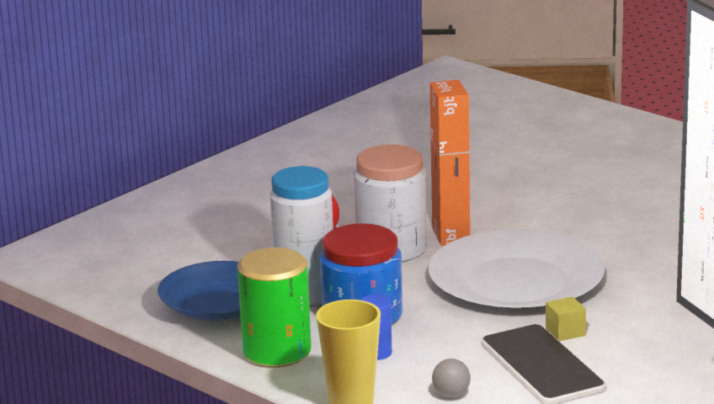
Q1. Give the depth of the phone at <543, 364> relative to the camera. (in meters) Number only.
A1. 2.18

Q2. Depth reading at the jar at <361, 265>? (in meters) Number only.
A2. 2.24

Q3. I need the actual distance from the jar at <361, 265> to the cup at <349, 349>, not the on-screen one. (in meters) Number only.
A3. 0.18

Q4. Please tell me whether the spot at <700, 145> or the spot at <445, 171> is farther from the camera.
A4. spot at <445, 171>

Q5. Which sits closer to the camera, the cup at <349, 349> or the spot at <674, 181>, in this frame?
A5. cup at <349, 349>

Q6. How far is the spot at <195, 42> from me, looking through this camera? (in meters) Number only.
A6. 2.73

